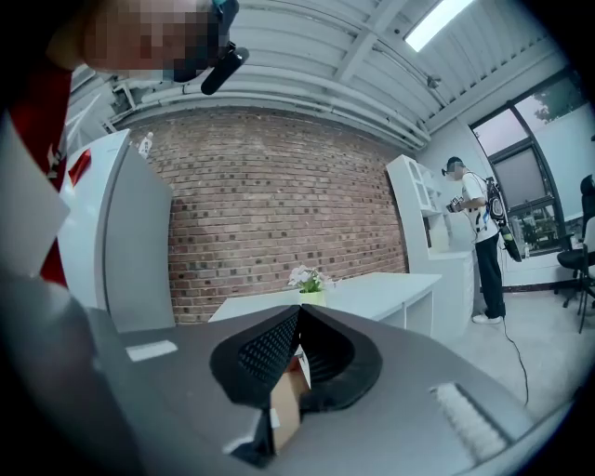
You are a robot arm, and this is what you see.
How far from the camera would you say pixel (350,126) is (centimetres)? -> 148.3
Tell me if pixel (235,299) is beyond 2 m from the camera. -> no
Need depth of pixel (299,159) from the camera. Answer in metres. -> 1.143
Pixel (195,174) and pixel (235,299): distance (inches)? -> 37.1
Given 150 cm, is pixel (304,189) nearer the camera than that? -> yes
